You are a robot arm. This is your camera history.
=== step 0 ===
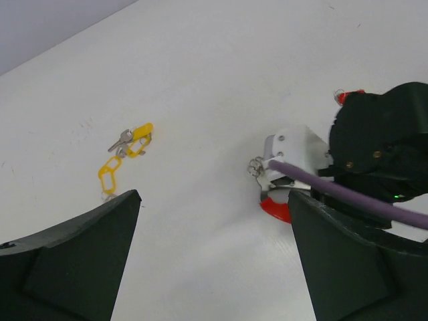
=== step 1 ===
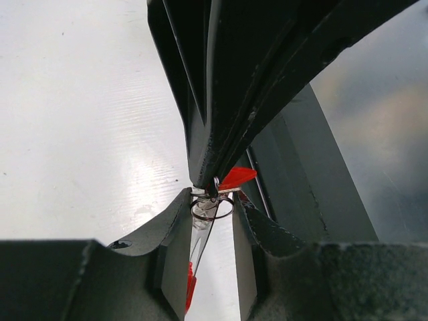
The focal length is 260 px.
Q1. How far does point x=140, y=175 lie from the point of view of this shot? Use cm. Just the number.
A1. 32.3

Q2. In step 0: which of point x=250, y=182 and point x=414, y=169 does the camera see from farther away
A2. point x=250, y=182

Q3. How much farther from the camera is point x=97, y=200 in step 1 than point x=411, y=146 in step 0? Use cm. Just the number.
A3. 13.9

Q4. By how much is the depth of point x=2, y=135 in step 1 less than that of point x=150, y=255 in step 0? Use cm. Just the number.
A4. 8.7

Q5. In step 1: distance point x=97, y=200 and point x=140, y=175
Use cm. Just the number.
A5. 5.6

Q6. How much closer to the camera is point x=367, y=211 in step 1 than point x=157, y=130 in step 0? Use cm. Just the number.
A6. 11.3

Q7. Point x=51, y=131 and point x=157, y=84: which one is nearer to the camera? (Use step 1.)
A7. point x=51, y=131

